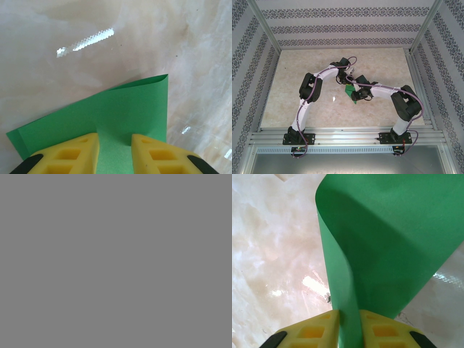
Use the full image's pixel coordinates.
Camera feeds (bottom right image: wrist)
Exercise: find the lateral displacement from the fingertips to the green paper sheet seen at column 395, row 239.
right by 0.029 m
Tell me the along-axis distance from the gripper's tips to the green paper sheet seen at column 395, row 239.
around 0.017 m
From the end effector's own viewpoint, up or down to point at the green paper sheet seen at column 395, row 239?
up
